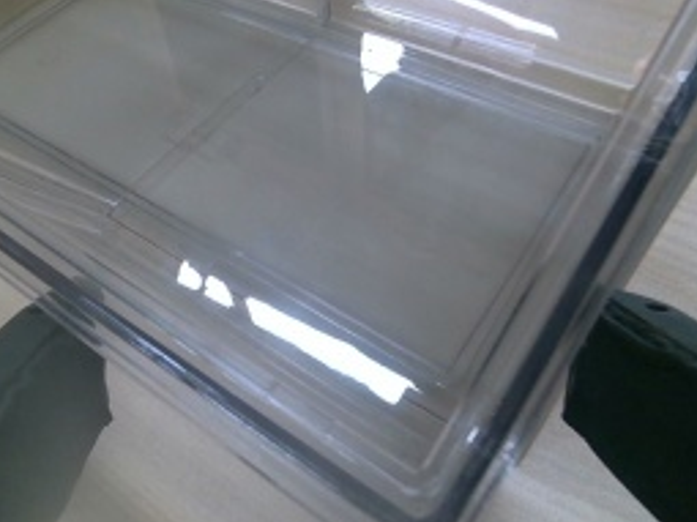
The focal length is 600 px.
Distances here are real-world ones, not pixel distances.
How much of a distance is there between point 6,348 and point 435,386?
0.10m

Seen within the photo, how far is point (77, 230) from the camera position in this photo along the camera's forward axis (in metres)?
0.18

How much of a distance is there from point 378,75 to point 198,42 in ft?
0.25

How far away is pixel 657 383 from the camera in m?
0.08

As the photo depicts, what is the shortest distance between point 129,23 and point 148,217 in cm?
11.2

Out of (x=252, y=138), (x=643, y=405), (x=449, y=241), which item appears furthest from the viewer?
(x=252, y=138)

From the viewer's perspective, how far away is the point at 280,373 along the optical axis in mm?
149

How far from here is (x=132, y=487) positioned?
0.14 metres

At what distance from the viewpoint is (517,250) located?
0.18 m

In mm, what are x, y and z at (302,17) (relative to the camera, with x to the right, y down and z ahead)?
(-20, -100, 248)

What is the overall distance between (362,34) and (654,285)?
0.14 m

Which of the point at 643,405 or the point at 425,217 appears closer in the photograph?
the point at 643,405

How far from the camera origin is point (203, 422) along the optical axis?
0.482ft

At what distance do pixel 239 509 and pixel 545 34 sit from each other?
200 millimetres

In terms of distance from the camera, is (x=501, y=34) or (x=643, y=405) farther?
(x=501, y=34)

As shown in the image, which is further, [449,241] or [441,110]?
[441,110]

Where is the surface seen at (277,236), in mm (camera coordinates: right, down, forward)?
(-22, -7, 182)

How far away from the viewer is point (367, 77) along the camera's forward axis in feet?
0.73

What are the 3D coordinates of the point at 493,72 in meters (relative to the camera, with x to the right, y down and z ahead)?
(0.051, -0.068, 0.224)

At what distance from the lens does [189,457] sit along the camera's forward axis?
14.3 centimetres

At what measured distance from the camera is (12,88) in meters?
0.23

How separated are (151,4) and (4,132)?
0.09 meters

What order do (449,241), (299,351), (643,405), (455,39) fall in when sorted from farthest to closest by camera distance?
1. (455,39)
2. (449,241)
3. (299,351)
4. (643,405)
